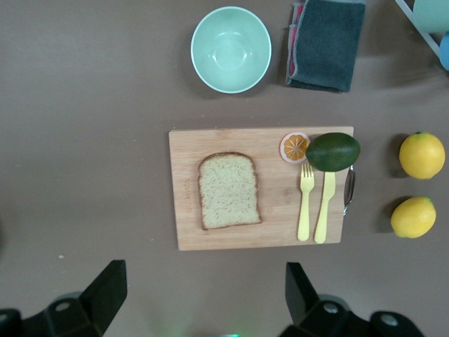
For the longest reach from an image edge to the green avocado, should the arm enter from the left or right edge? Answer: Left.
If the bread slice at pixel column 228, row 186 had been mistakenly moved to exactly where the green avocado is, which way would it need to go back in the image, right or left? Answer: Left.
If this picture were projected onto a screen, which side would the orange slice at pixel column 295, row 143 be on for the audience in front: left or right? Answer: Right.
